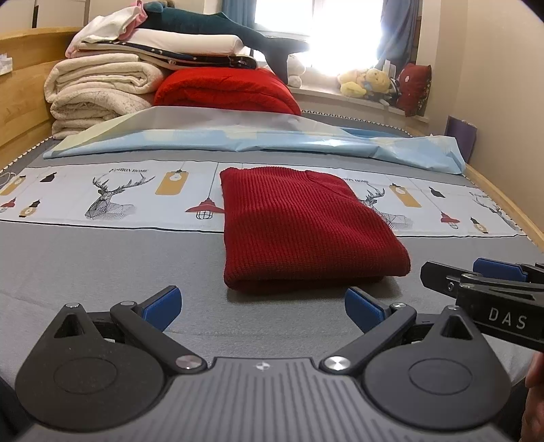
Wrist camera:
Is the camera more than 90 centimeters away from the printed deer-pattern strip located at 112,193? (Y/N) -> N
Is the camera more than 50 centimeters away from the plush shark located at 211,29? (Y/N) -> Y
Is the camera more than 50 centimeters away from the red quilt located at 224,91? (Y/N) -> Y
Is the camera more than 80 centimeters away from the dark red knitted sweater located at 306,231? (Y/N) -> N
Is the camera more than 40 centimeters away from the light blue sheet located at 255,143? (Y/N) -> Y
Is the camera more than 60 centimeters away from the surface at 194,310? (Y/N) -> N
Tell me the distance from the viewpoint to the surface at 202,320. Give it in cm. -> approx. 29.7 centimeters
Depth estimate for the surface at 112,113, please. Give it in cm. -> approx. 80.5 centimeters
